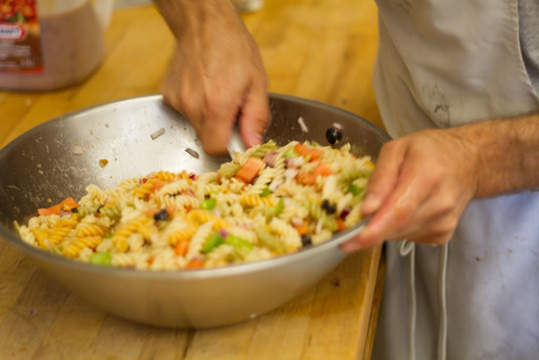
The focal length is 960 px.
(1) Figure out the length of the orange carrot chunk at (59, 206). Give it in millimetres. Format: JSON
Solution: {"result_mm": 38}
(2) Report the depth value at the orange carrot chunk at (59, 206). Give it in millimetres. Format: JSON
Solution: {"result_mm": 904}
